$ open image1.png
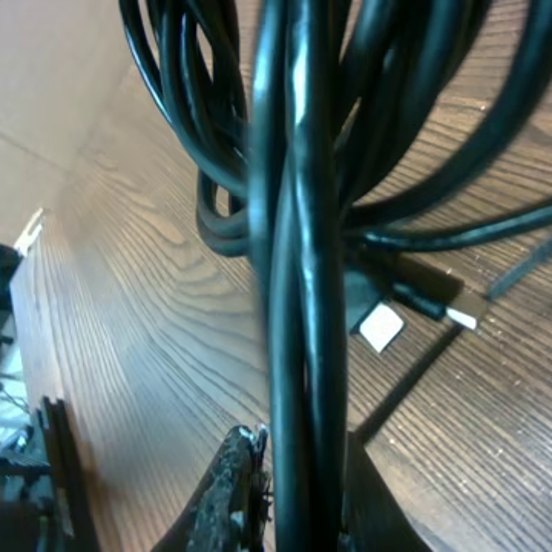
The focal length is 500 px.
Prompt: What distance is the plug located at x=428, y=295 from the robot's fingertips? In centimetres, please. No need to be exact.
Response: 15 centimetres

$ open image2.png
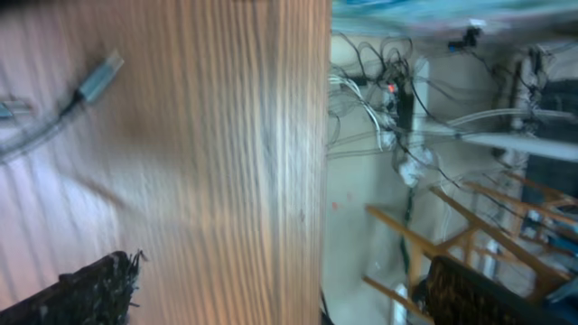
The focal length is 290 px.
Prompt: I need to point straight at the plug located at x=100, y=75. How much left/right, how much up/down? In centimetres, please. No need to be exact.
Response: 10 centimetres to the left and 5 centimetres up

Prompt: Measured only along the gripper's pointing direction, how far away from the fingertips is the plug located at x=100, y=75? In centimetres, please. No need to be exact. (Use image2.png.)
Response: 9 centimetres

